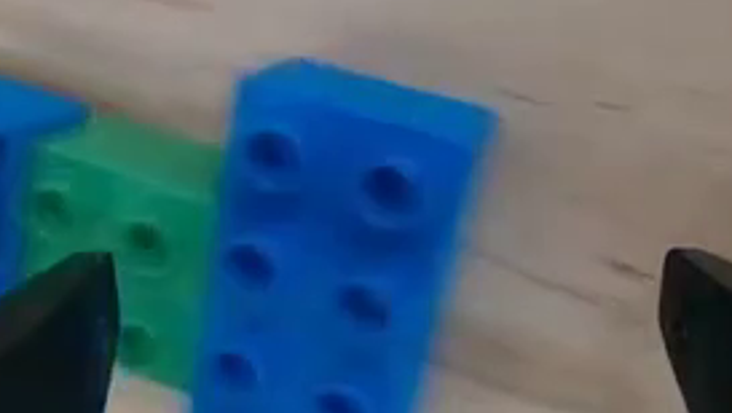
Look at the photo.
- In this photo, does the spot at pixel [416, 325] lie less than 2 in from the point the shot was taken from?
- No.
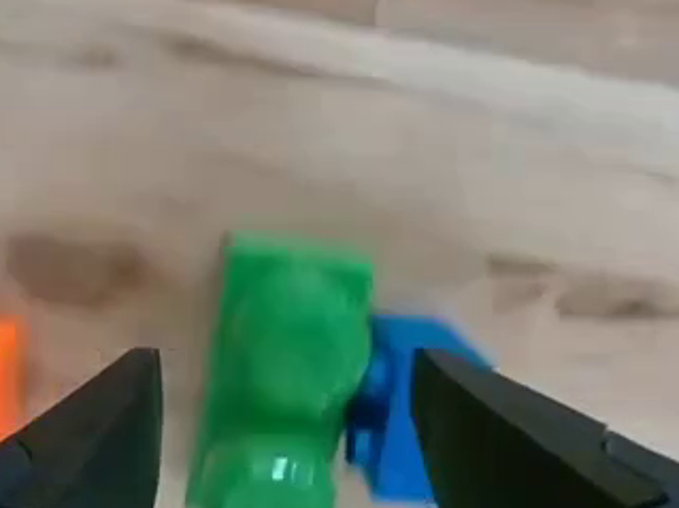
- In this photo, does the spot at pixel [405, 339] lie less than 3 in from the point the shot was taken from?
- No.
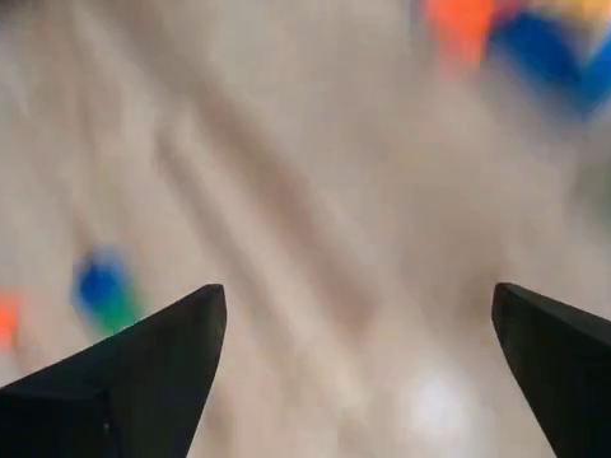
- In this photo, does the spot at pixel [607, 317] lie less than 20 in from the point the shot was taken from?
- Yes.
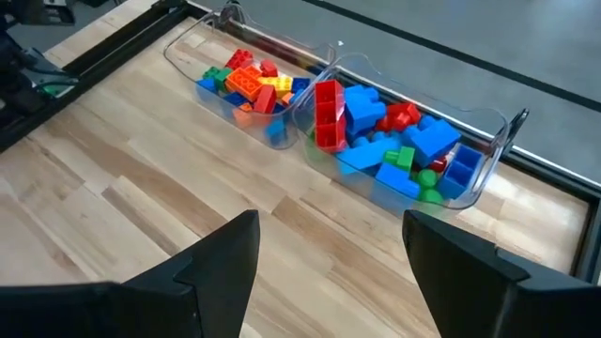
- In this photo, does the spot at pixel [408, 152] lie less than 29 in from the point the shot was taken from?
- Yes.
